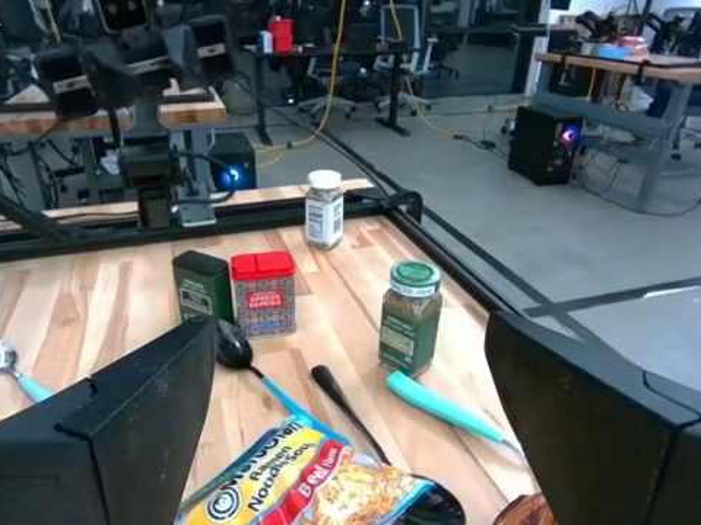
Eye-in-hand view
Can you tell me which way the gripper should slide sideways to line up with the green-lidded jar located at (412,304)?
=> Right
In this image, would the packet located at (301,480) be right or left of the green-lidded jar located at (412,304)?
=> Left
Relative to where the packet located at (301,480) is in the frame, is the green-lidded jar located at (412,304) up or down?
=> Up
